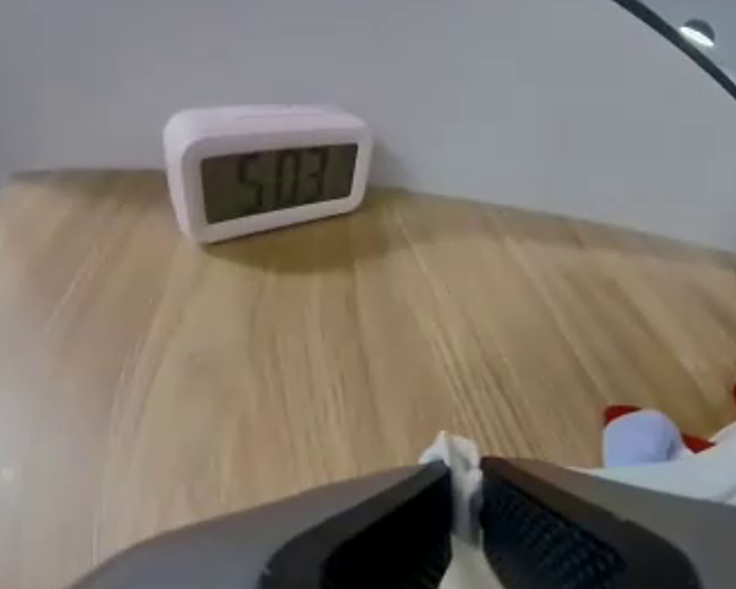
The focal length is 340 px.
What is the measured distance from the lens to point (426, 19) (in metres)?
0.219

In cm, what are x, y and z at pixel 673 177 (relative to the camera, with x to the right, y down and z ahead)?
(40.0, -16.4, 32.9)

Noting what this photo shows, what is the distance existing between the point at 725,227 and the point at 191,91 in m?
0.798

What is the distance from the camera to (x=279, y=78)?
0.246 metres

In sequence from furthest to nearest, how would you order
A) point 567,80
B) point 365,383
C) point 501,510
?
point 567,80, point 365,383, point 501,510

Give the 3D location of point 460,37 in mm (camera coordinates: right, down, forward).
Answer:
(63, -206, 229)

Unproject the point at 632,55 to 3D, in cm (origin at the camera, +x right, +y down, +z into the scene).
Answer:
(24.1, -24.0, 22.6)

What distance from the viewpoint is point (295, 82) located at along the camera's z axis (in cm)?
25.0

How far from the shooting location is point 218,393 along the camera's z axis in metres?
0.156

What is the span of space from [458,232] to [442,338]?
128mm

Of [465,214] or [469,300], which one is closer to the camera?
[469,300]

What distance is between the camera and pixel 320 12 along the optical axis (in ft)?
0.701

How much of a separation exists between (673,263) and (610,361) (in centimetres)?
29.8

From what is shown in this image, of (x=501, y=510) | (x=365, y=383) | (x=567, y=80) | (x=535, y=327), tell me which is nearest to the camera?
(x=501, y=510)

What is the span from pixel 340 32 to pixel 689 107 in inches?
15.46

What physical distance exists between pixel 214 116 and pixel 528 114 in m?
0.263

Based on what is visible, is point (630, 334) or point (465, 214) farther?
point (465, 214)

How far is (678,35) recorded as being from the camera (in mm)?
204

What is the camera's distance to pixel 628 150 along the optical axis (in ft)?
0.994

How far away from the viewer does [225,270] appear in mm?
214

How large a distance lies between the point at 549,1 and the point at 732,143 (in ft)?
1.228

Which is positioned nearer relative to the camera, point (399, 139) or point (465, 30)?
point (465, 30)

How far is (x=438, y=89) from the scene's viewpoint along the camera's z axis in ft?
0.852
